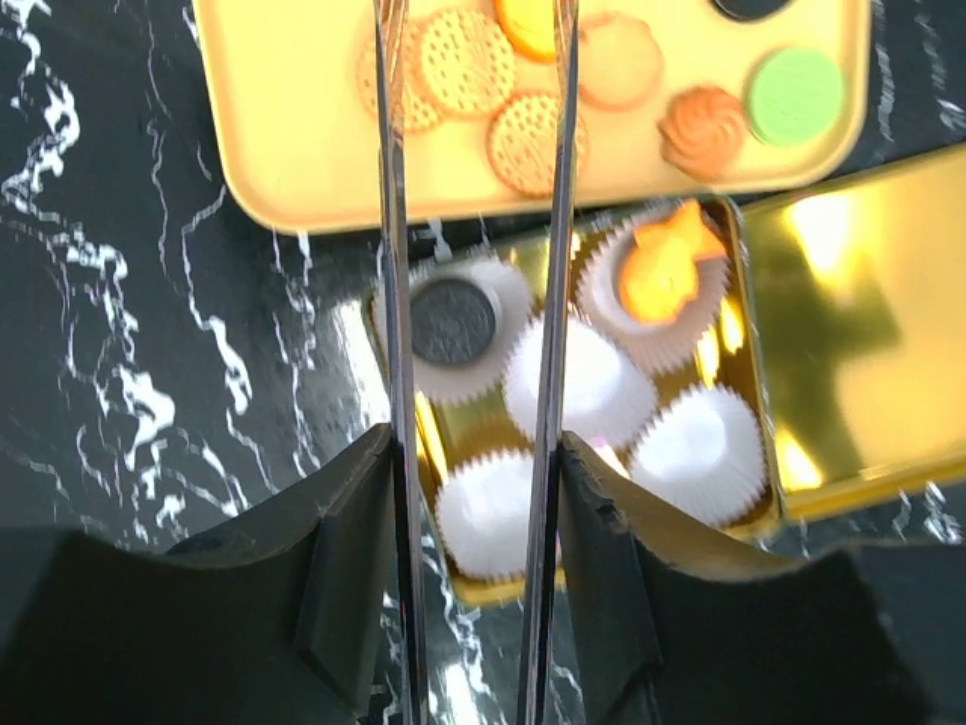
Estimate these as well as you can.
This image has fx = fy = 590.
Were the orange swirl near (702, 127) dragged directly toward the gripper, would it drift left or right in this view? Left.
Would pushing the black cookie near (455, 316) away from the orange swirl near (702, 127) send it rightward in this image? No.
To move the yellow tray near (861, 260) away from the middle of the image, do I slide it left or right? Right.
If the centre marker had to be moved to sit on the yellow tray near (861, 260), should the marker go left or right? Right.
